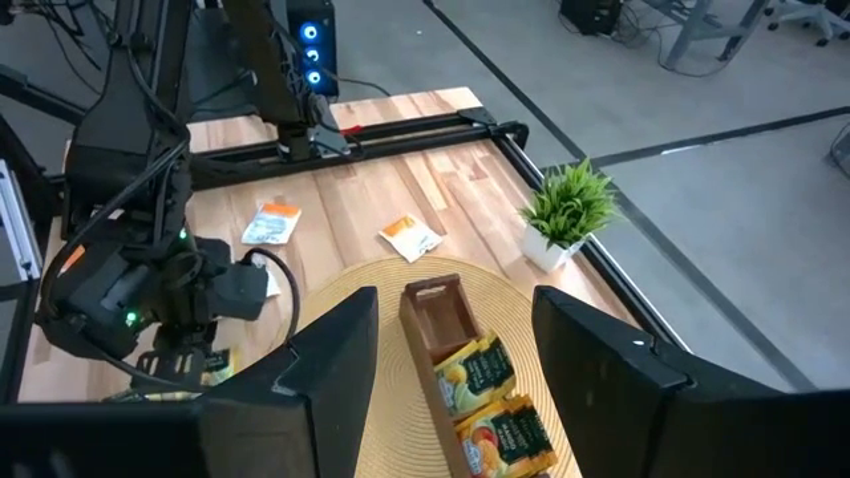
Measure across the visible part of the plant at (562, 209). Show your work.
Real size ≈ 11.0 cm
Edges: (538, 230), (605, 176)
Size in the image = √((605 − 538)² + (230 − 176)²) = 86 px
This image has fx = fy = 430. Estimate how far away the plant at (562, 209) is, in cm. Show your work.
Depth = focal length × real size / size in the image = 430 × 11.0 / 86 = 55.0 cm
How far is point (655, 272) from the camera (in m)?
1.787
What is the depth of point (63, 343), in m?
0.306
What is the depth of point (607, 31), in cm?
327.6
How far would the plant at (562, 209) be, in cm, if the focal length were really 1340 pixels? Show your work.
Depth = focal length × real size / size in the image = 1340 × 11.0 / 86 = 171.4 cm
